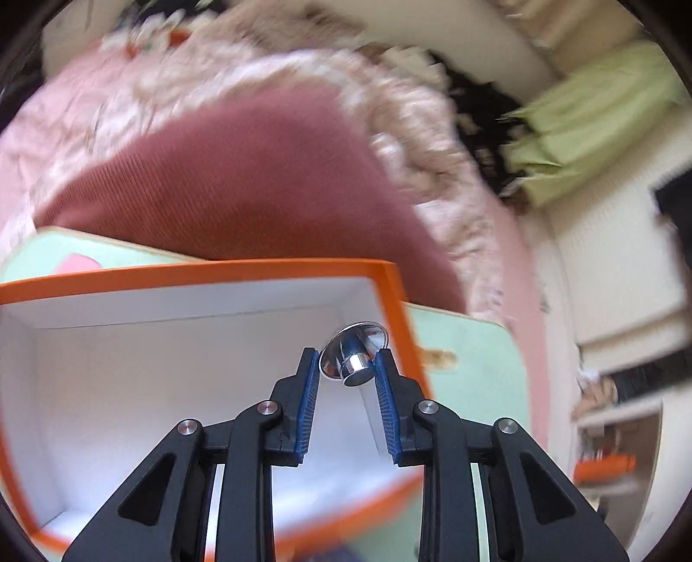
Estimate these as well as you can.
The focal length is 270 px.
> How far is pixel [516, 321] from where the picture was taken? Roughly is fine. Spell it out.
fifty-seven centimetres
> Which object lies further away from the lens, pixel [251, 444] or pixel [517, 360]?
pixel [517, 360]
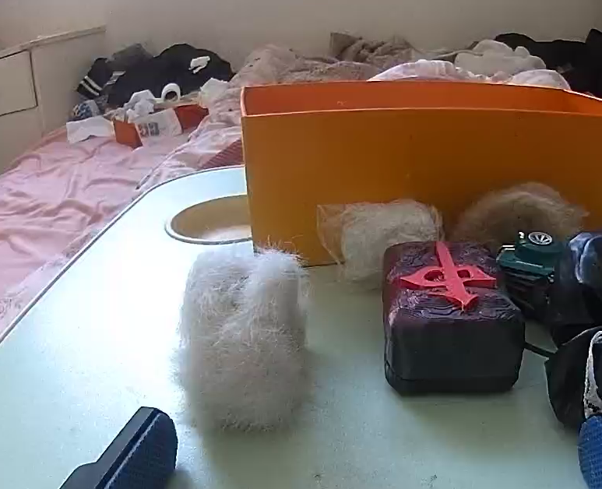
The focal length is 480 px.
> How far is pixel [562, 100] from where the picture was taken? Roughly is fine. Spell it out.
thirty centimetres
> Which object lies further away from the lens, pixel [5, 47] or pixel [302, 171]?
pixel [5, 47]
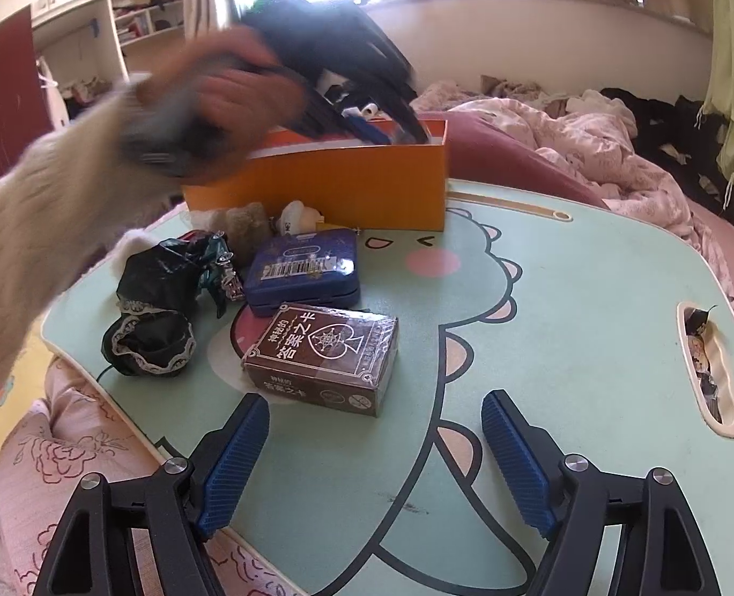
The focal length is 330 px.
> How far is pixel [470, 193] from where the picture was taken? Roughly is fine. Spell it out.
thirty centimetres
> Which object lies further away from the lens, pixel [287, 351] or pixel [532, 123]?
pixel [532, 123]
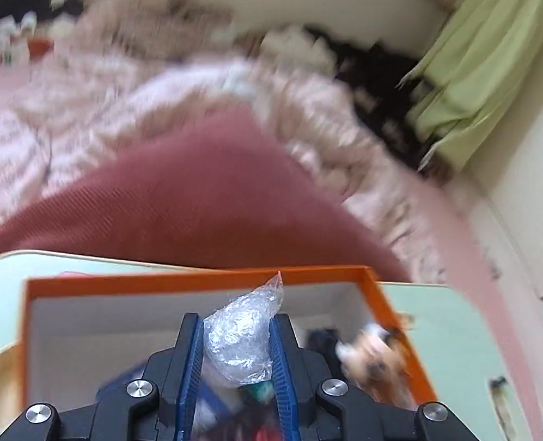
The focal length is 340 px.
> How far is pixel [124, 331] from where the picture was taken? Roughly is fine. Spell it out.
twenty centimetres
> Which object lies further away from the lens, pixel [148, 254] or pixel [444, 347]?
pixel [444, 347]
